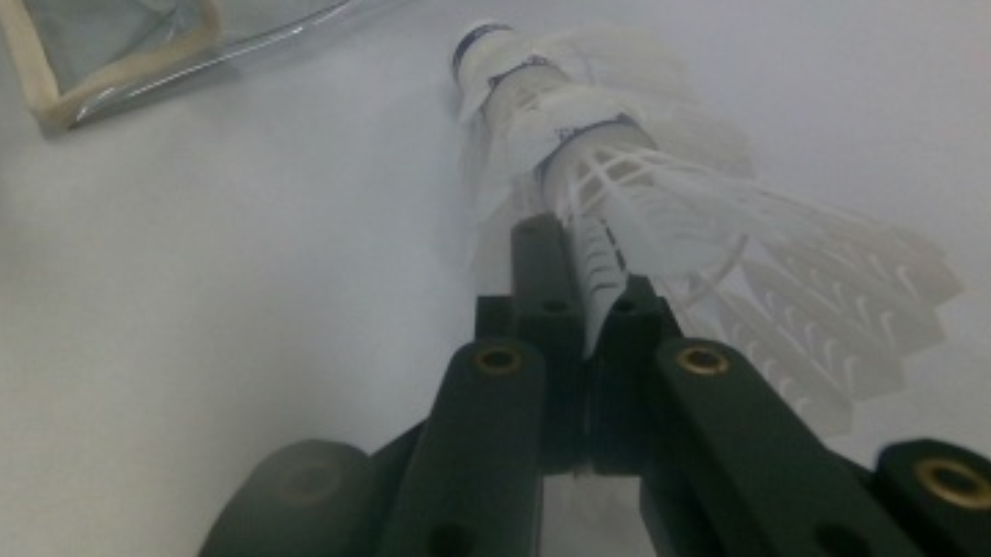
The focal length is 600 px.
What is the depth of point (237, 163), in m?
0.190
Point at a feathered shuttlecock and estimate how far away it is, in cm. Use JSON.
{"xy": [786, 275], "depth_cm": 11.6}
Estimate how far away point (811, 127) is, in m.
0.181
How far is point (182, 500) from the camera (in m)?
0.128
